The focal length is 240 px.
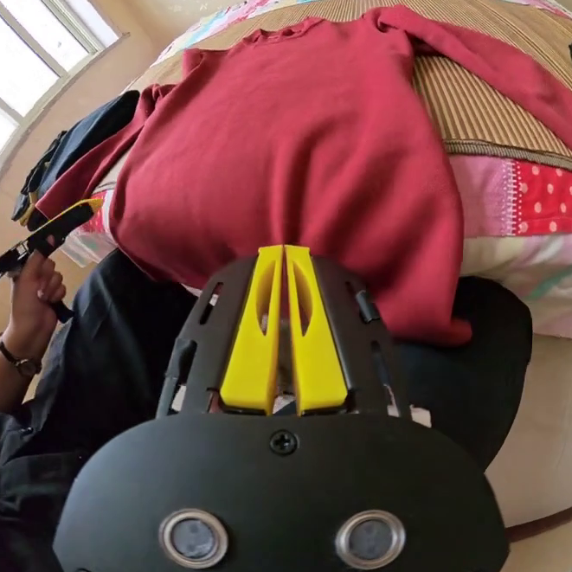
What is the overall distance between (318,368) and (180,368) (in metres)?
0.043

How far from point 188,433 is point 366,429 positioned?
0.041 m

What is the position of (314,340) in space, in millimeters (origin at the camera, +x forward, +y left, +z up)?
(78, -9, -18)

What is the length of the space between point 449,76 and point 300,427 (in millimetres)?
363

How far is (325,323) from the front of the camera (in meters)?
0.083

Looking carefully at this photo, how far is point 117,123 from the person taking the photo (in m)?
0.439

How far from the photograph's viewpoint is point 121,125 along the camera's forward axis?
1.487 feet

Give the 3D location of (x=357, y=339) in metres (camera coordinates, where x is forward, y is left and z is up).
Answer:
(0.077, -0.024, -0.018)

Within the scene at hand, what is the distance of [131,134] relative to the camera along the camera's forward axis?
38.7 centimetres

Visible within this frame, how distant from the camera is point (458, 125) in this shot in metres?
0.154

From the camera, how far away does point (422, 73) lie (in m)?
0.191

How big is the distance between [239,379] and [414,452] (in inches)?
1.97

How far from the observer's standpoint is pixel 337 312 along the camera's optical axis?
0.085m

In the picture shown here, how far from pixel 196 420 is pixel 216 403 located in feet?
0.041

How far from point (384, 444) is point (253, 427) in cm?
3.0

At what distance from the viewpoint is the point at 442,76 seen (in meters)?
0.181

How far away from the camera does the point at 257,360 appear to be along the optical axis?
0.236 feet

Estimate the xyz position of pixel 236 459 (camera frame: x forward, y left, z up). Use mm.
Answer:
(45, 10, -38)
